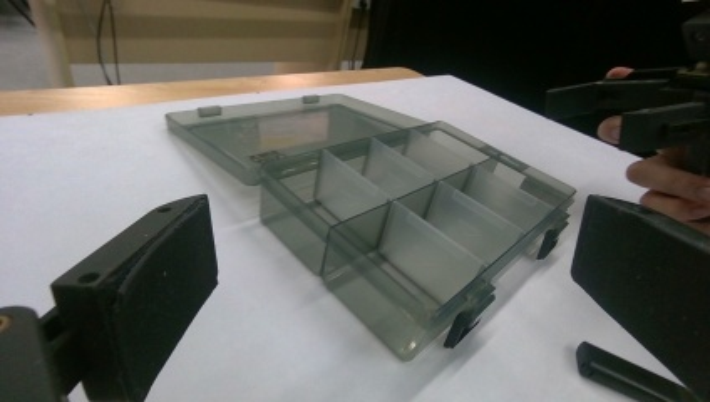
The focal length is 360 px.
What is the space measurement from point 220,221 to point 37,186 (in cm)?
11.0

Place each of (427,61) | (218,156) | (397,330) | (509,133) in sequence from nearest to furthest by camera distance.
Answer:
(397,330)
(218,156)
(509,133)
(427,61)

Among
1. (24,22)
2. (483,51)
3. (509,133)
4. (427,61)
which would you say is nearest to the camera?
(509,133)

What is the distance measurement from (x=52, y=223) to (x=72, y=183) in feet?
0.130

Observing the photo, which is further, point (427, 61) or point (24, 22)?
point (24, 22)

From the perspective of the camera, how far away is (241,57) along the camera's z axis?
1.581 meters

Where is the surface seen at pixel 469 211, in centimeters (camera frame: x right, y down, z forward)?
(7.3, 0.7, 23.2)

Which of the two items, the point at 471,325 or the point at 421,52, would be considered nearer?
the point at 471,325

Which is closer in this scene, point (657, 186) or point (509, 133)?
point (657, 186)

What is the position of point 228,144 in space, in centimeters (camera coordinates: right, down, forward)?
(-10.0, -4.4, 28.7)

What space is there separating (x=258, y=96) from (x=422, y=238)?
28.4 centimetres

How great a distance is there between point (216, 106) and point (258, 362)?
9.80 inches

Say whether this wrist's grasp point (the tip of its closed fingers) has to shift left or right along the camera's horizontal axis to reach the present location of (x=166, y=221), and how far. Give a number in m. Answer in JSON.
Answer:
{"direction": "left", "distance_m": 0.045}

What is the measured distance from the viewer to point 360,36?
1.871 m

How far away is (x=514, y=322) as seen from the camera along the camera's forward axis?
20.8 cm

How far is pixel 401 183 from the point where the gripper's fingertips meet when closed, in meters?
0.156

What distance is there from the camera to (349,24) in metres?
1.800

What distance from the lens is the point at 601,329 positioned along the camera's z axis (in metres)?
0.218

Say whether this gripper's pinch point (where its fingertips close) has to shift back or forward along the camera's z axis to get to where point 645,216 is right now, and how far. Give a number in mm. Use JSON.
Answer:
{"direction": "back", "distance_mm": 48}

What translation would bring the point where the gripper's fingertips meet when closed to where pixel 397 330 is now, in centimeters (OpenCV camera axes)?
(1.0, 5.8, 5.6)

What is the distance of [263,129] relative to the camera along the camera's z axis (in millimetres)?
323

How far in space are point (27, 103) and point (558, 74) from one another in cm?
110.4

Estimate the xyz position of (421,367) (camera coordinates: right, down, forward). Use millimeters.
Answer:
(32, 79, 173)

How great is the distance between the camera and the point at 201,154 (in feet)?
0.932

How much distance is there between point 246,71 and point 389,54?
34.59 inches

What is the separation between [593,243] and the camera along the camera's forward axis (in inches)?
2.95

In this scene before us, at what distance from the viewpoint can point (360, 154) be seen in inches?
10.81
